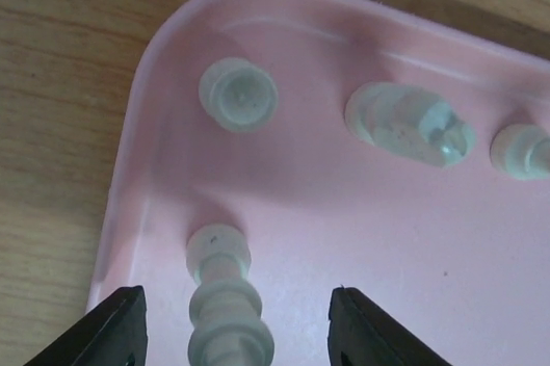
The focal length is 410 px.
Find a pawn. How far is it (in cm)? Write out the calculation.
Pixel: (525, 153)
Endpoints: (529, 179), (544, 131)
Size in pixels = sqrt((544 - 529)^2 + (179 - 131)^2) = 50 px
True size: about 1.4 cm
Distance from the camera = focal length * true size / size in pixels = 410 * 1.4 / 50 = 11.5 cm
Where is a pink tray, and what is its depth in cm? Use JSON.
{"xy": [461, 247], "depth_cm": 13.1}
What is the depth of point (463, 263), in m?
0.132
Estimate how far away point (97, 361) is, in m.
0.065
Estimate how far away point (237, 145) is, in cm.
11.3
